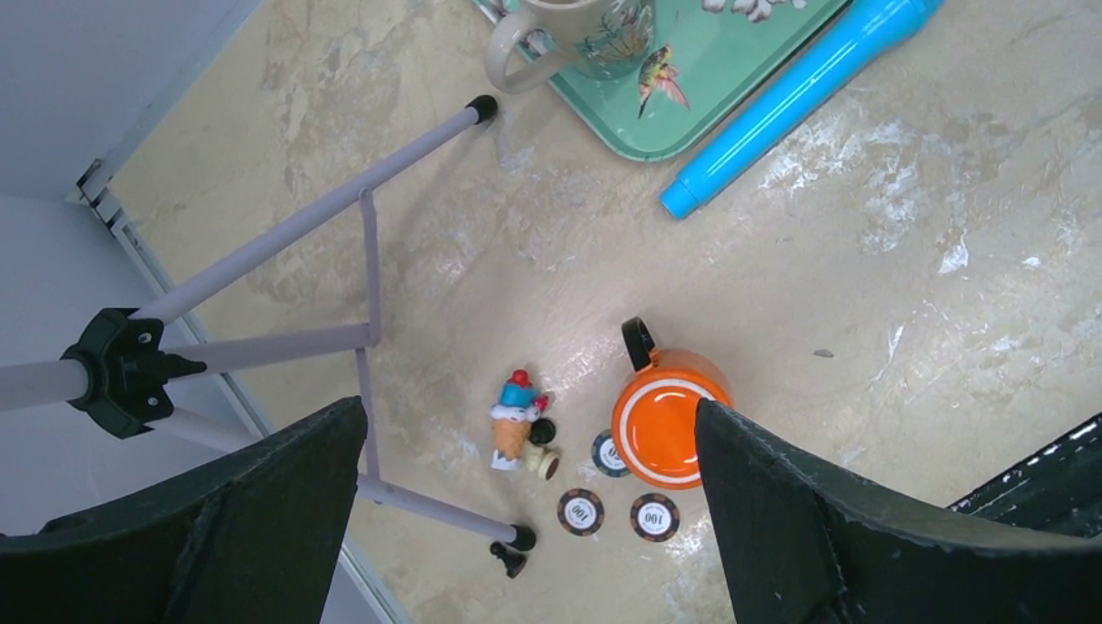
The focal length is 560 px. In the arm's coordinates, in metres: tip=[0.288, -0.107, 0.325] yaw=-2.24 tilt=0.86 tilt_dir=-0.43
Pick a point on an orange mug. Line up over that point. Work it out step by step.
Orange mug: at (675, 380)
Going straight down, the gripper lands at: (639, 348)
Offset right in the picture ~ 0.027 m
Offset up in the picture ~ -0.018 m
Picture right, in the arm's axes = (cos(yaw), sin(yaw)) = (cos(-2.24), sin(-2.24)) = (-0.620, -0.784)
Picture up, in the arm's axes = (-sin(yaw), cos(yaw)) = (0.784, -0.620)
Move = offset right * picture right + offset up * picture up = 0.027 * (-0.620, -0.784) + (-0.018) * (0.784, -0.620) = (-0.031, -0.010) m
New position = tip + move = (0.288, -0.107) + (-0.031, -0.010) = (0.257, -0.117) m
Length of the move = sqrt((-0.031)**2 + (-0.010)**2) = 0.033 m
Lined up before the move (within 0.02 m)? 0.033 >= 0.02, so no
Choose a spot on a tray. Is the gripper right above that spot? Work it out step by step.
Tray: at (728, 48)
Going straight down, the gripper lands at: (639, 348)
Offset right in the picture ~ 0.061 m
Offset up in the picture ~ 0.227 m
Picture right, in the arm's axes = (cos(yaw), sin(yaw)) = (cos(-2.24), sin(-2.24)) = (-0.620, -0.784)
Picture up, in the arm's axes = (-sin(yaw), cos(yaw)) = (0.784, -0.620)
Move = offset right * picture right + offset up * picture up = 0.061 * (-0.620, -0.784) + 0.227 * (0.784, -0.620) = (0.140, -0.189) m
New position = tip + move = (0.288, -0.107) + (0.140, -0.189) = (0.428, -0.296) m
Length of the move = sqrt(0.140**2 + (-0.189)**2) = 0.235 m
Lined up (within 0.02 m)? 0.235 >= 0.02, so no
